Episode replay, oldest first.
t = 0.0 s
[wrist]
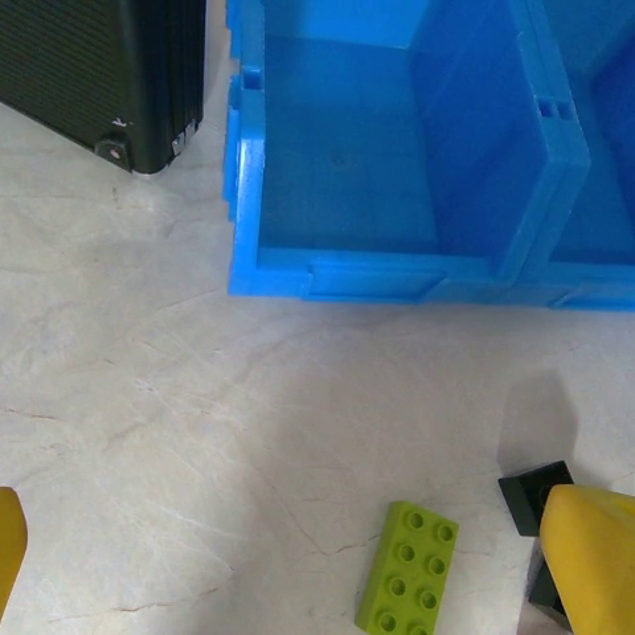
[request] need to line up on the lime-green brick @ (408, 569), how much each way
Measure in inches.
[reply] Right by 2.5 inches, down by 5.8 inches
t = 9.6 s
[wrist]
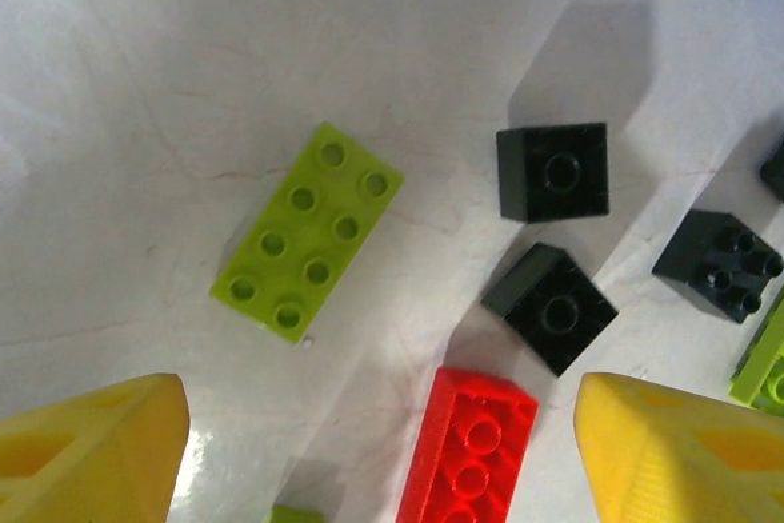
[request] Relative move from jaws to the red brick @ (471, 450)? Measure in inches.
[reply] Right by 1.2 inches, down by 3.1 inches, forward by 2.1 inches
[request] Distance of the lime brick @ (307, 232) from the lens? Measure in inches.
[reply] 6.3 inches
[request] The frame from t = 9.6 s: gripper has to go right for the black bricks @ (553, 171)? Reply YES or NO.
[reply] YES
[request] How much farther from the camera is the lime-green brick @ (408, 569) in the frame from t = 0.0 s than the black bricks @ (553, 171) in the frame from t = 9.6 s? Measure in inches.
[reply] 3.1 inches
